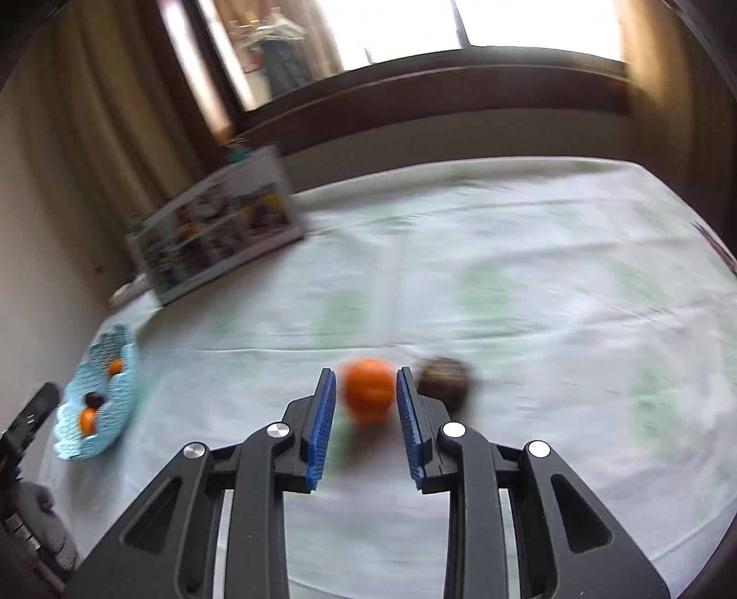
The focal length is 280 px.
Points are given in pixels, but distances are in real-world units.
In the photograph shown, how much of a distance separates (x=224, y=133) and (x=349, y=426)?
34.68 inches

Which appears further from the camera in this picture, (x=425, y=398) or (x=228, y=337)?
(x=228, y=337)

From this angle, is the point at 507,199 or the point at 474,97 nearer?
the point at 507,199

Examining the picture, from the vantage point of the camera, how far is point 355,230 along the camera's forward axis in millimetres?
345

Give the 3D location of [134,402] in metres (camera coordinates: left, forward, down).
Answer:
(0.282, 0.244, 0.120)

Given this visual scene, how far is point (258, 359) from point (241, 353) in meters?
0.03

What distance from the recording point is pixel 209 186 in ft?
1.09

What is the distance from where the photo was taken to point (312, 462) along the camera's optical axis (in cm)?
7.2

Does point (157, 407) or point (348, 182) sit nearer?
point (157, 407)

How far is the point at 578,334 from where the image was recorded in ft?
0.53

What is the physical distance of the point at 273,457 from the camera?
68 mm

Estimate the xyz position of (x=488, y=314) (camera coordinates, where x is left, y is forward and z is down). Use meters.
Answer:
(-0.092, 0.201, 0.008)

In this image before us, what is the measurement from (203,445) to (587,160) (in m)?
0.55

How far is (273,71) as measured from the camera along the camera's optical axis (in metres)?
1.16

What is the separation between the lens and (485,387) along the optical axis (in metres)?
0.16

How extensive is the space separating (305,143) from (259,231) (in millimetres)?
424

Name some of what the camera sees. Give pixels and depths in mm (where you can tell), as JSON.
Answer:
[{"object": "dark brown fruit", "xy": [445, 380], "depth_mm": 151}, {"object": "loose orange", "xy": [369, 394], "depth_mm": 152}, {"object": "basket", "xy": [99, 438]}]

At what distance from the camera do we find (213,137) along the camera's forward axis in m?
0.64
